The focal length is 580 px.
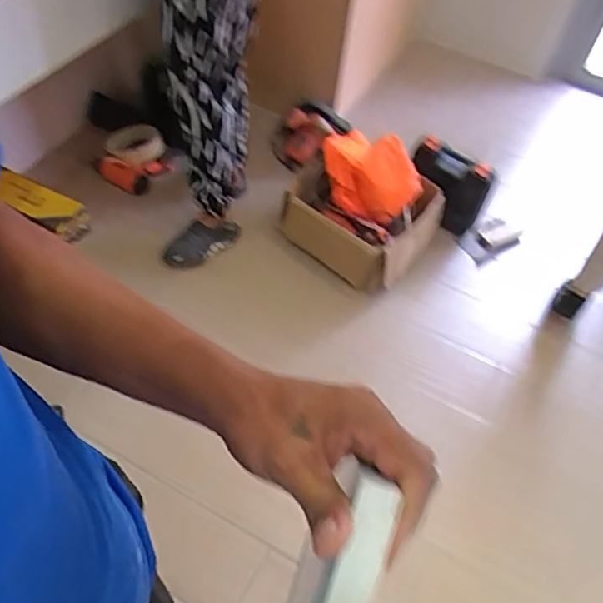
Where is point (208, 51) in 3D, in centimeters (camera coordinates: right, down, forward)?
(-22.8, -61.3, 145.3)

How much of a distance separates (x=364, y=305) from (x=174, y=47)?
88.7 cm

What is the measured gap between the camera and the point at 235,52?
5.119 ft

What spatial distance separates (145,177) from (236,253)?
0.396m

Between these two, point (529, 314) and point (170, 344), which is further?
point (529, 314)

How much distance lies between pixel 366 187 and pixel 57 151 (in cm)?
110.4

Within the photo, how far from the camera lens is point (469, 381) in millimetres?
1672

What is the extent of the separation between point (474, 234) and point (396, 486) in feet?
5.688

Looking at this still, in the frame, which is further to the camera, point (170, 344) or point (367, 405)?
point (170, 344)

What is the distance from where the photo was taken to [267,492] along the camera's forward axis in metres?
1.360

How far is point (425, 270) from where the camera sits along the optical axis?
1.858m

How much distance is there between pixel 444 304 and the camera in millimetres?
1803

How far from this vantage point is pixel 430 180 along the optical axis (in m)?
1.783

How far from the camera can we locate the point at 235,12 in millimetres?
1432

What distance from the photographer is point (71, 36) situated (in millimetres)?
1472

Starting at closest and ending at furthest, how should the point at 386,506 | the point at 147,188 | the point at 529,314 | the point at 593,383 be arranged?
the point at 386,506
the point at 593,383
the point at 529,314
the point at 147,188

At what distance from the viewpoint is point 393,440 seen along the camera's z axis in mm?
308

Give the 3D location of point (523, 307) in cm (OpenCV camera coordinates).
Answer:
(68.1, 2.0, 179.5)

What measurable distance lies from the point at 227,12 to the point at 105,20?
0.326m

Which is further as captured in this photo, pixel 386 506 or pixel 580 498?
pixel 580 498

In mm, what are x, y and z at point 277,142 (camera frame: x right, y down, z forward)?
(-87, -579, 2141)

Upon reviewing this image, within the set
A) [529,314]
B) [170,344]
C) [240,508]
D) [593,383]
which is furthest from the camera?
[529,314]

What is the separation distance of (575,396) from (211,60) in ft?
4.310
